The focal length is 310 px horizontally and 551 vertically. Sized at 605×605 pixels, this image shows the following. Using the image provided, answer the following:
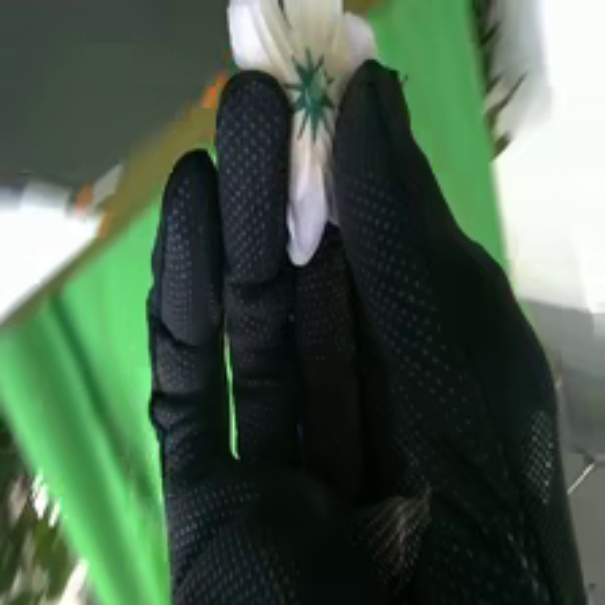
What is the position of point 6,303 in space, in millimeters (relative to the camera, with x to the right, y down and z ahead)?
(-268, 2, 272)

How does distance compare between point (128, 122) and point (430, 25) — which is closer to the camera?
point (128, 122)

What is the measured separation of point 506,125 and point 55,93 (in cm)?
331.1

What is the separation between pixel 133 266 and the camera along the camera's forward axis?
46.18 inches

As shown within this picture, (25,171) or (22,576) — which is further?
(22,576)

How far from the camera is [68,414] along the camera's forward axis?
3.818ft

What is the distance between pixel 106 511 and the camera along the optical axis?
1.21m

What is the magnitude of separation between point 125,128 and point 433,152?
4.189 feet

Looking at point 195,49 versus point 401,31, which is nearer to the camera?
point 195,49

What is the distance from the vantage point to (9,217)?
0.19 meters

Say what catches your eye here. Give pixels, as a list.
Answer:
- white flower [306, 68]

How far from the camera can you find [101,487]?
119.9 centimetres

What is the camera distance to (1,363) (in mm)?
1091

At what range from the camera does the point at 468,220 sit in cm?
131.7

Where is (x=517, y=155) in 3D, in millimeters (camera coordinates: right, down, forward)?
(1904, -734, 2720)

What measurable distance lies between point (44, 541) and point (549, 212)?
4.63 m

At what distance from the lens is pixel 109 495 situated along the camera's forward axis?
120.5 cm

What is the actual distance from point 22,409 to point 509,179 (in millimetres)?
3530
